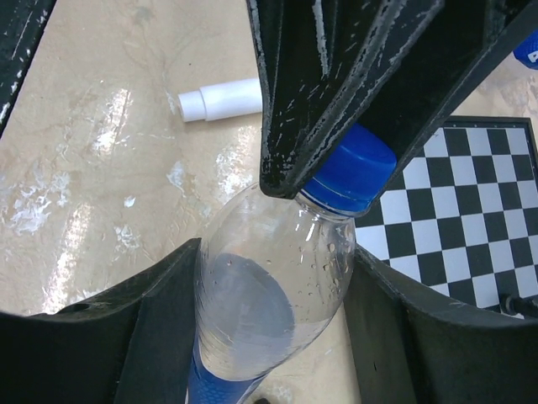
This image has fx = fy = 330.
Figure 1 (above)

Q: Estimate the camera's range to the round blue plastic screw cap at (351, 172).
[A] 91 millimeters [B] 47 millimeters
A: [A] 91 millimeters
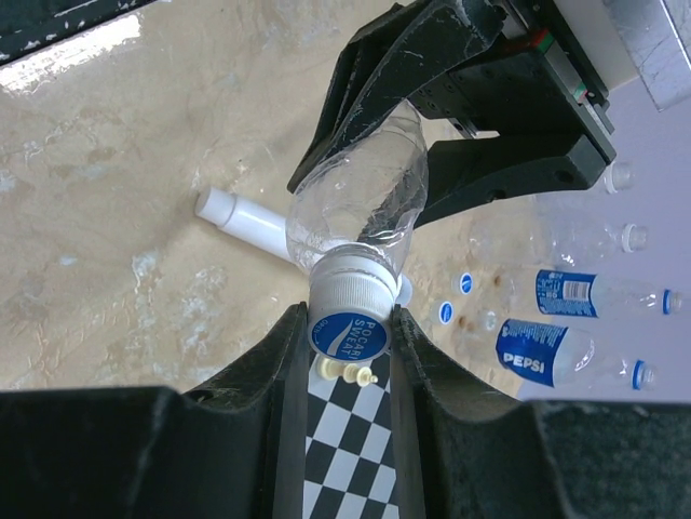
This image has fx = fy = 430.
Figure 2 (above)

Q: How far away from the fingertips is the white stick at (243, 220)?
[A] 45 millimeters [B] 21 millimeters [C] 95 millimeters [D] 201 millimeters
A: [D] 201 millimeters
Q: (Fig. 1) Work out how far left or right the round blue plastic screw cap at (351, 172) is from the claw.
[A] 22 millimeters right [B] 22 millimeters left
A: [A] 22 millimeters right
